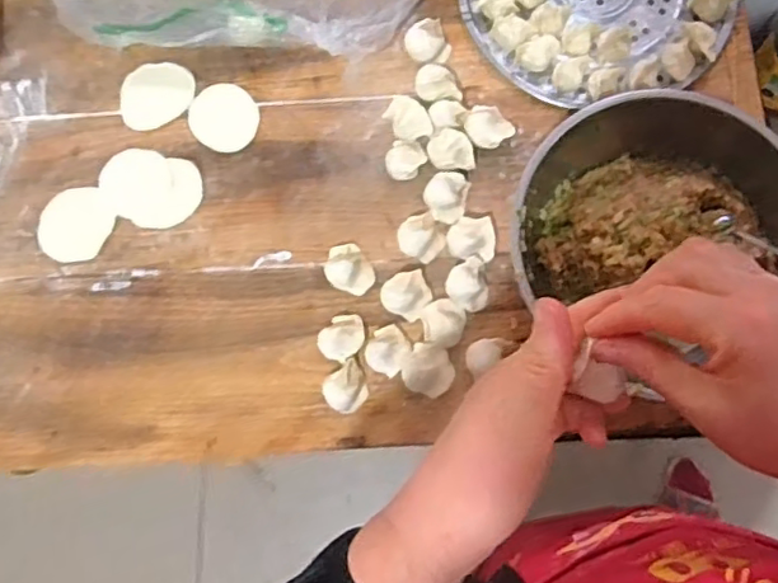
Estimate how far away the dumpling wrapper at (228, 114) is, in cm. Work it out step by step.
Edge pixels: (186, 118), (260, 118)
True size ~ 6.7 cm
Size in the image = 260 - 186 = 74 px
Focal length ~ 710 px
Depth = focal length * true size / size in the image = 710 * 6.7 / 74 = 64.3 cm
